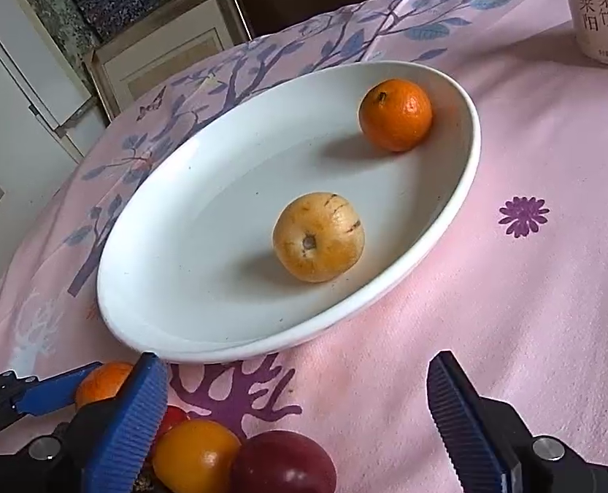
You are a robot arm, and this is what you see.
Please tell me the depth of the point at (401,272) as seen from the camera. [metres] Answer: about 0.170 m
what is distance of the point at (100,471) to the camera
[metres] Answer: about 0.071 m
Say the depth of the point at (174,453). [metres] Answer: about 0.161 m
